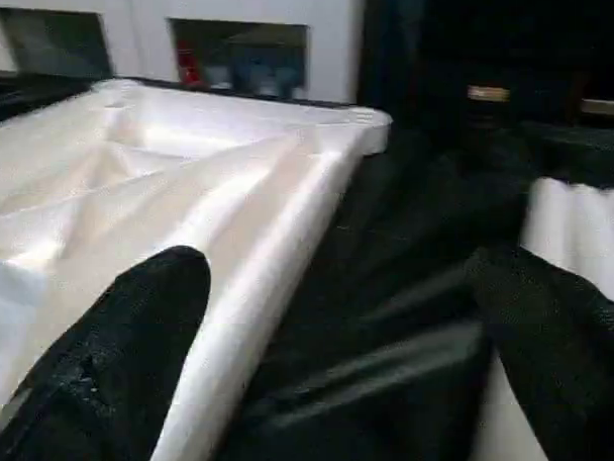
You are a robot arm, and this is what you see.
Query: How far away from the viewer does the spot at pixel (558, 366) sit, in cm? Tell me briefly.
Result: The depth is 6.9 cm.
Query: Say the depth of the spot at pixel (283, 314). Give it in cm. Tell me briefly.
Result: Maybe 22.7 cm.
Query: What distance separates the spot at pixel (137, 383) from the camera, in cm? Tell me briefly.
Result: 6.6 cm.
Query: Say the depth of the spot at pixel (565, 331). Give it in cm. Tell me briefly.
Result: Around 6.9 cm.
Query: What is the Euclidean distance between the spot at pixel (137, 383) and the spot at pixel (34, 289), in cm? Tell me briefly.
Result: The distance is about 18.9 cm.
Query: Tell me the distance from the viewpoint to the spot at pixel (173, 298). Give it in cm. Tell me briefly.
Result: Its depth is about 7.9 cm.
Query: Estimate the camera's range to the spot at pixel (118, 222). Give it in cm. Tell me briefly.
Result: The depth is 27.1 cm.
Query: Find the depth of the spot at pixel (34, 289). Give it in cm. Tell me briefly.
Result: Roughly 21.3 cm.
